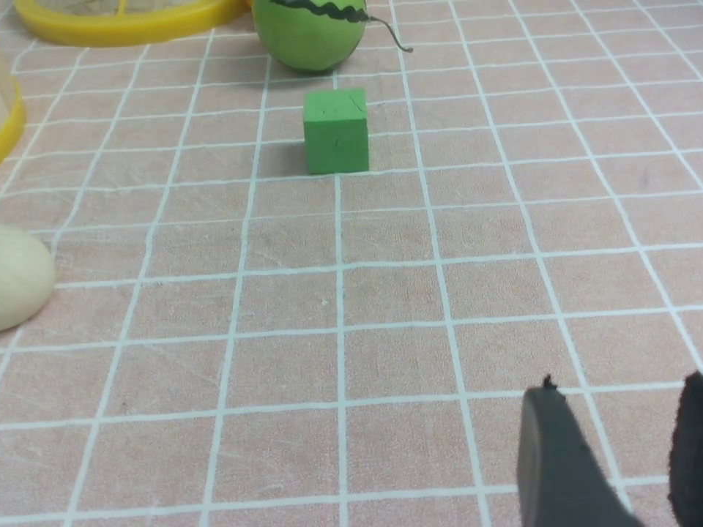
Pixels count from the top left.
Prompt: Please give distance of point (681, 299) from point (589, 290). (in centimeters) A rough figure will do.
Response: 4 centimeters.

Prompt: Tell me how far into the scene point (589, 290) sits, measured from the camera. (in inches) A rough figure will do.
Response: 12 inches.

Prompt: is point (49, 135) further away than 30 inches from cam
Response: No.

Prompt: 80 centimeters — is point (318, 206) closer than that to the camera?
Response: Yes.

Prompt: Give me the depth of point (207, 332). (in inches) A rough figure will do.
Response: 12 inches.

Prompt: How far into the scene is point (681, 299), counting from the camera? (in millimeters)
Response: 294 millimeters.

